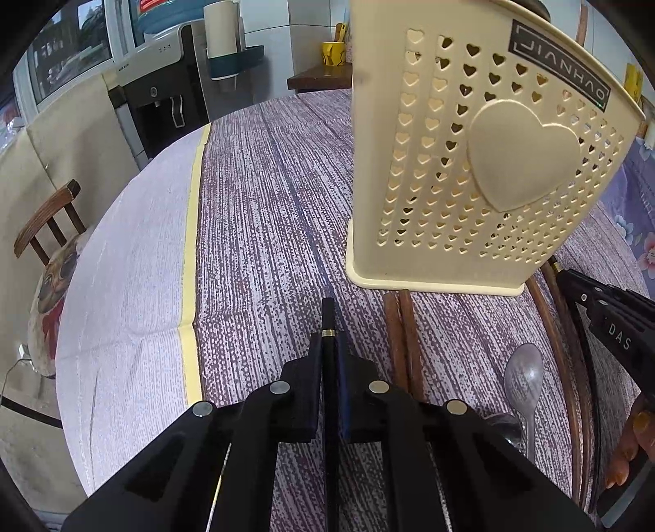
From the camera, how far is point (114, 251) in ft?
0.57

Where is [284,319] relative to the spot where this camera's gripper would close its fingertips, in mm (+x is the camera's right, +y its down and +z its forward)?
(-24, -10, 8)

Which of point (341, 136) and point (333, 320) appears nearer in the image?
point (333, 320)

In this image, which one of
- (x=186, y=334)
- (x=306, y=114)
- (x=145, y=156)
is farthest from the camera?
(x=145, y=156)

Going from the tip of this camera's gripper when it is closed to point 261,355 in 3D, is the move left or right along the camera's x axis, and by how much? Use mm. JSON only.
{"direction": "left", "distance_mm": 35}

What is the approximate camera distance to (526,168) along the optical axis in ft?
0.22

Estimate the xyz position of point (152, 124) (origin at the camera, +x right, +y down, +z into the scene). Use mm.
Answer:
(-560, -480, 543)

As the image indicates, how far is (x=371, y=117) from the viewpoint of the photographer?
0.07 metres

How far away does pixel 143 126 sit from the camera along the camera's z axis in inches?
21.07

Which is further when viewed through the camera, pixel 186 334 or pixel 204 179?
pixel 204 179

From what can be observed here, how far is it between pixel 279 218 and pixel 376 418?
156 millimetres

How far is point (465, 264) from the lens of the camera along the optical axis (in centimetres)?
12.5

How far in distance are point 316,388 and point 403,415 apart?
0.03 meters

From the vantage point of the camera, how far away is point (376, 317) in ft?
0.45

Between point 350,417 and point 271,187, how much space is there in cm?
19.6

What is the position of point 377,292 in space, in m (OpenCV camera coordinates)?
(0.029, 0.010, 0.147)

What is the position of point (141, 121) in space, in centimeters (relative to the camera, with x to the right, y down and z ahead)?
(-59.7, -49.1, 51.8)

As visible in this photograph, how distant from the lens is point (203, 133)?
0.992ft

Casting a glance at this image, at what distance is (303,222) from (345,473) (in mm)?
163

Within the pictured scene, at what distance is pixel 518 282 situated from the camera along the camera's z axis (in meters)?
0.13

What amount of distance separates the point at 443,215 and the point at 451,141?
0.04 m

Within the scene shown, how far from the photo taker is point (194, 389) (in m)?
0.11

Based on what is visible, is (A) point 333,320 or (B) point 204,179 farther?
(B) point 204,179

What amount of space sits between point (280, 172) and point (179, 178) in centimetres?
12.1

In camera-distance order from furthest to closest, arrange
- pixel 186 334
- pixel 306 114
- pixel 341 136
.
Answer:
1. pixel 306 114
2. pixel 341 136
3. pixel 186 334

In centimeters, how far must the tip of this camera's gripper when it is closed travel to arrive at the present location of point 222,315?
6.4

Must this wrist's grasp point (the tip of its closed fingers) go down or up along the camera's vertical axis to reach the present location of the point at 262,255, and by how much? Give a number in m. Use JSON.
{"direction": "up", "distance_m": 0.048}
